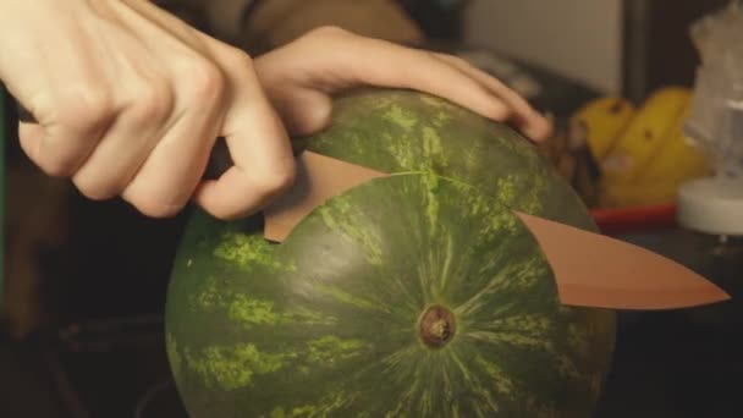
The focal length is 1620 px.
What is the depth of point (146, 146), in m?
0.65
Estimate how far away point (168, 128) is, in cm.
65.1
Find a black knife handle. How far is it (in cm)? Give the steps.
Pixel: (214, 159)
Edges: (18, 113), (231, 164)
Size in pixels = √((231 − 18)² + (164 − 113)²) = 219 px
Physical size ≈ 9.4 cm
Distance = focal length × physical size / size in pixels = 1620 × 9.4 / 219 = 69.5 cm
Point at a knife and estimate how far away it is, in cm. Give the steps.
Pixel: (571, 262)
Edges: (18, 110), (727, 296)
Size in pixels = √((727 − 18)² + (296 − 110)²) = 733 px
Physical size ≈ 32.5 cm
Distance = focal length × physical size / size in pixels = 1620 × 32.5 / 733 = 71.8 cm
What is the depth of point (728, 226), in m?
0.92
